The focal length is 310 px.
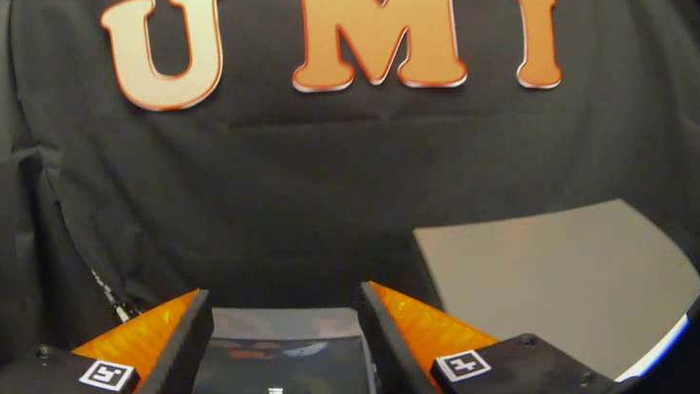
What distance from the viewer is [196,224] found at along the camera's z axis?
0.745 meters

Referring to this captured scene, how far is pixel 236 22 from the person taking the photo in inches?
19.85

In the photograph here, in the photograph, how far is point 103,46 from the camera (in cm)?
47.9

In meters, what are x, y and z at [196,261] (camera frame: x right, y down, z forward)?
(-0.431, 0.229, 0.808)

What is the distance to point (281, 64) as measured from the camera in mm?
561

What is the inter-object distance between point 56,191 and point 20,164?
14.2 centimetres

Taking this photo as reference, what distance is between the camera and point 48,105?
46.7 cm

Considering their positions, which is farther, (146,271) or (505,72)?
(146,271)

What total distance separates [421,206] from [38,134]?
1.019 meters

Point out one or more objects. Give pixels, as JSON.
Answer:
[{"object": "small grey top-loading washing machine", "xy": [277, 393]}, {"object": "grey tabletop", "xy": [552, 282]}]

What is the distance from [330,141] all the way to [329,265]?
39.0 cm

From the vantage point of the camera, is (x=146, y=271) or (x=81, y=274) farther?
(x=146, y=271)

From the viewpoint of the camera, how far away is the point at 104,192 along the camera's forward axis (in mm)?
660

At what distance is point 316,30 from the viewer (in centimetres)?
52.9

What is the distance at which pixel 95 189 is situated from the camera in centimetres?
64.1

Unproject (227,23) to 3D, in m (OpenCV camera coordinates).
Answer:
(-0.235, -0.406, 0.503)

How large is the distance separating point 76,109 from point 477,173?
41.41 inches

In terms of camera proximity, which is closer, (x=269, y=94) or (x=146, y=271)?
(x=269, y=94)
